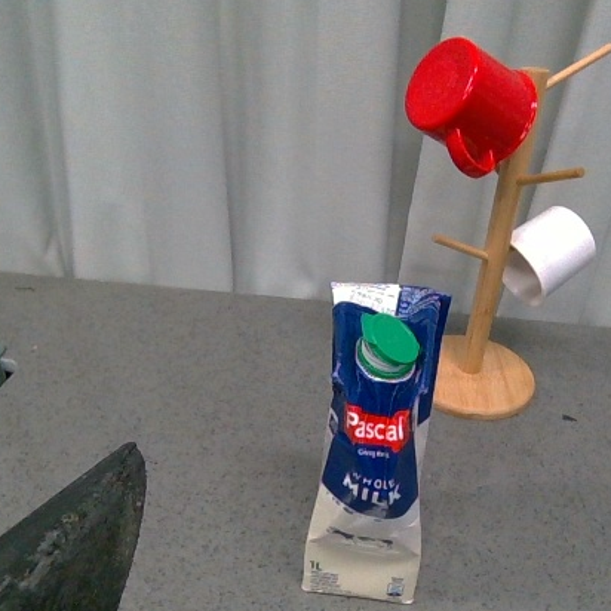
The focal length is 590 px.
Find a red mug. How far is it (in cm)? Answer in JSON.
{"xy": [470, 103], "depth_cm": 39.7}
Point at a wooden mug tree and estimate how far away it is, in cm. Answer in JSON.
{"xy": [484, 381], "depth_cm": 58.9}
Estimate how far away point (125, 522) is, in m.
0.091
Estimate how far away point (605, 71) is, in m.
0.551
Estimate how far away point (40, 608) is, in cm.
7.0
